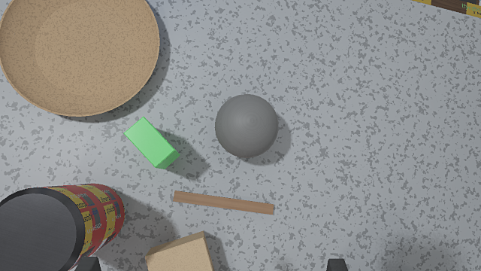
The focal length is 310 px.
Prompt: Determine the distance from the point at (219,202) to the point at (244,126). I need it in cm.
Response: 9.8

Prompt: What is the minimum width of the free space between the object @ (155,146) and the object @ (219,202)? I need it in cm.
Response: 2.6

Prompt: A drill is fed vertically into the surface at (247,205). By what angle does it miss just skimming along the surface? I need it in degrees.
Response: 90

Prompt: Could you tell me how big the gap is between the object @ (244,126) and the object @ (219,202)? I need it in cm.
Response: 4.9

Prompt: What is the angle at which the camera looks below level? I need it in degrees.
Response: 80

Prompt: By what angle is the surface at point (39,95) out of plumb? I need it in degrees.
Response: 54

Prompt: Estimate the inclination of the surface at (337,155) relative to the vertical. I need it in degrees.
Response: 90

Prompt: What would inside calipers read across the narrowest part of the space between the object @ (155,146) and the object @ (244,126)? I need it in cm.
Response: 4.2

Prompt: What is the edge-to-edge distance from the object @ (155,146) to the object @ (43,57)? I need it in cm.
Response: 3.5

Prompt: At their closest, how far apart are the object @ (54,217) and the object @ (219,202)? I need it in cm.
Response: 5.0

